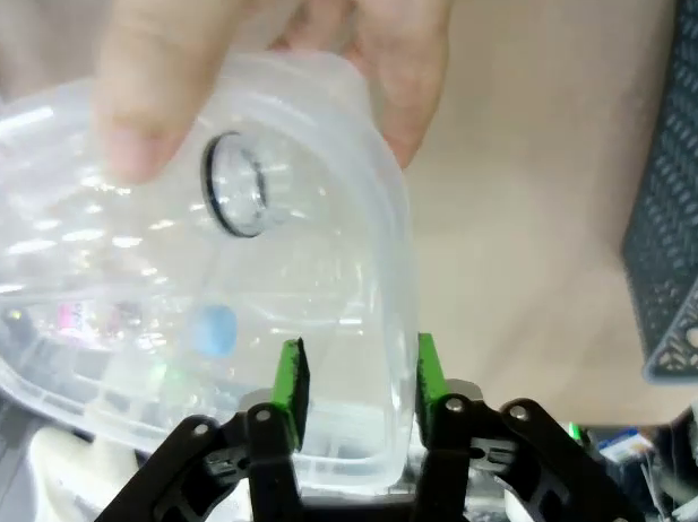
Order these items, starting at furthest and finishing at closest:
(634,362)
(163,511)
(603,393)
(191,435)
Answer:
(603,393)
(634,362)
(191,435)
(163,511)

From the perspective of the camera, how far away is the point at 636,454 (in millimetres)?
1383

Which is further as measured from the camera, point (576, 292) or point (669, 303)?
point (576, 292)

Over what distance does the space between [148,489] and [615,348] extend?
0.473 meters

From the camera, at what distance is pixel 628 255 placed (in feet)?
0.955

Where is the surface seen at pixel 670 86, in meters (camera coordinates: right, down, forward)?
(0.225, -0.124, 0.205)

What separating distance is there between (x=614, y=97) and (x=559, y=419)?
17.68 inches

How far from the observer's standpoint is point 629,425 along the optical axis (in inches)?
19.31

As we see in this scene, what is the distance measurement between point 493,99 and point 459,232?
4.66 inches

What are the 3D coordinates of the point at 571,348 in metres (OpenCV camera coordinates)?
(0.248, 0.097, 0.404)

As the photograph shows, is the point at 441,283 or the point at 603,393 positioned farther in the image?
the point at 603,393

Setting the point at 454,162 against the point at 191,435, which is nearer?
the point at 191,435

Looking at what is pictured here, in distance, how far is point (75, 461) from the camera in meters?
0.578

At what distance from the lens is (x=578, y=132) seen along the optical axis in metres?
0.255

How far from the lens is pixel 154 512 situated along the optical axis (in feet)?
0.218

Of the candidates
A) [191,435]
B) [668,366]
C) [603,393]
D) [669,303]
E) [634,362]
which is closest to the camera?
[191,435]

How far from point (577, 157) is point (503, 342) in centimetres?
22.3

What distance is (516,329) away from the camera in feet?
1.312

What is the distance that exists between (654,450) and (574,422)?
5.465 ft

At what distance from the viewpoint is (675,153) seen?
20.7 centimetres

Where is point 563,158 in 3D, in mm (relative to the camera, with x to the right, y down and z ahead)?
(160, -77, 271)

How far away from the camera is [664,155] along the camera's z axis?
0.738 feet

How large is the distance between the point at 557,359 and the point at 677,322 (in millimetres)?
237
